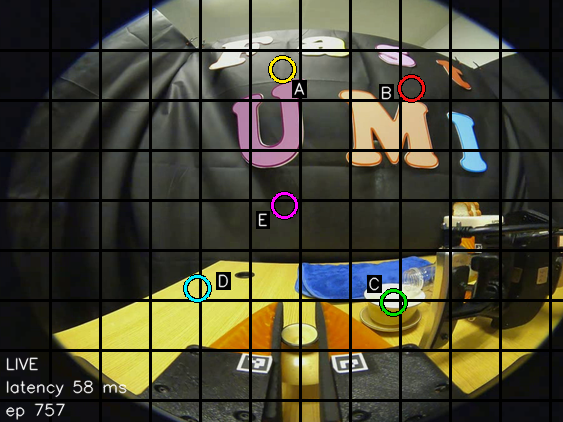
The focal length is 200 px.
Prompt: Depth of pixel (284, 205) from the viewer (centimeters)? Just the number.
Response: 62.9

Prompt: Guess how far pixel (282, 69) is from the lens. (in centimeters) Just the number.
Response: 60.9

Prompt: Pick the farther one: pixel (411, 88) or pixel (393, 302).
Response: pixel (411, 88)

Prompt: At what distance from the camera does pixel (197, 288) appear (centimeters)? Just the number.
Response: 39.2

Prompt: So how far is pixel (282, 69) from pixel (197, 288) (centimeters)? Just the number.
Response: 88.4

